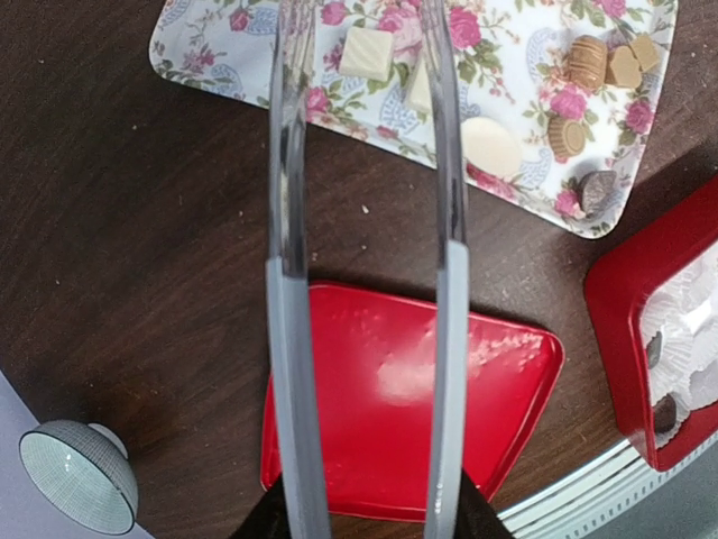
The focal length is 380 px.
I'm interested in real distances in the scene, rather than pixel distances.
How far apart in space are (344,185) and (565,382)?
0.209 meters

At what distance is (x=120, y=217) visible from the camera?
20.5 centimetres

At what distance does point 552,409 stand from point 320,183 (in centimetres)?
23.2

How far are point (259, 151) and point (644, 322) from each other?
10.87 inches

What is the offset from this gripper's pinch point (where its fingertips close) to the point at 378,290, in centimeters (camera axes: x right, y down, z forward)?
(0.5, -4.7, 13.0)

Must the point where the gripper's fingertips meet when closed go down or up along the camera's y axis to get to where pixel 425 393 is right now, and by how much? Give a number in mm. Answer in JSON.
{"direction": "down", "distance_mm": 23}

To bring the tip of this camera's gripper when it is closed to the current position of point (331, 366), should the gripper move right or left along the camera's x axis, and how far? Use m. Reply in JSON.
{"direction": "left", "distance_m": 0.025}

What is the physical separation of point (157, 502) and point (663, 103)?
0.535m

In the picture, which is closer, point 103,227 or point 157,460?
point 103,227

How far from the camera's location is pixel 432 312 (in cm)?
22.7

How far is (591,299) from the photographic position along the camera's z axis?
0.219 metres

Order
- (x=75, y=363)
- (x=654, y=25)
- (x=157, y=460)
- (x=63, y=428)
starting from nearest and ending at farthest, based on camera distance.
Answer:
1. (x=654, y=25)
2. (x=63, y=428)
3. (x=75, y=363)
4. (x=157, y=460)

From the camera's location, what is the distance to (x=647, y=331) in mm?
213

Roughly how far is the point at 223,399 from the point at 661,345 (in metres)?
0.323

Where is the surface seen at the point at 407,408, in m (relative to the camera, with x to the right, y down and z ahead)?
(0.027, 0.087, 0.248)

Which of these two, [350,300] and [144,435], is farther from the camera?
[144,435]

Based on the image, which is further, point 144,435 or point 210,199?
point 144,435

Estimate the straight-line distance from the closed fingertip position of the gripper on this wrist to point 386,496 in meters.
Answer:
0.217

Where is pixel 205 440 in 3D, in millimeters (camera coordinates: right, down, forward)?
(-125, 123, 255)

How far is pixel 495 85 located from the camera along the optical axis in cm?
18.6

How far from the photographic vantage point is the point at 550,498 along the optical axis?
0.287m

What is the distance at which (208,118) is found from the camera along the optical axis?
0.627 feet

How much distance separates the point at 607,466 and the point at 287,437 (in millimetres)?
358

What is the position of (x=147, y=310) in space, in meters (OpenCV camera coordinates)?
(-0.148, 0.020, 0.223)

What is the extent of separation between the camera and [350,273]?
220mm

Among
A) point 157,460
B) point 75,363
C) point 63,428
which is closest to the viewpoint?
point 63,428

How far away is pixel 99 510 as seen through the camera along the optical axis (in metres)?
0.229
